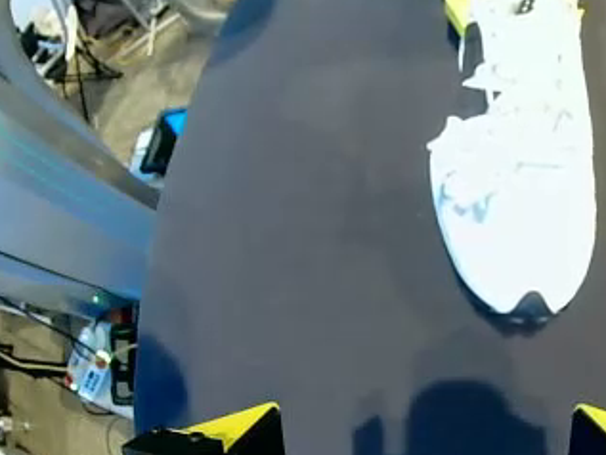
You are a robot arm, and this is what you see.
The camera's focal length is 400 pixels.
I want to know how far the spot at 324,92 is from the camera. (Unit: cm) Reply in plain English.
The estimated depth of the spot at 324,92 from the camera is 36 cm.
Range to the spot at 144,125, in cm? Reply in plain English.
Looking through the camera, the spot at 144,125 is about 173 cm away.
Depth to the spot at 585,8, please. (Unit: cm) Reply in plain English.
The estimated depth of the spot at 585,8 from the camera is 29 cm.
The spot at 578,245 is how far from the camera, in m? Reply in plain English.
Seen from the camera, the spot at 578,245 lies at a depth of 0.18 m.
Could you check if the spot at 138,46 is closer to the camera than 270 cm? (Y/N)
Y.
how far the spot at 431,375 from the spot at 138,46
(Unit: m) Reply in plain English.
The distance from the spot at 431,375 to the spot at 138,46 is 2.46 m.
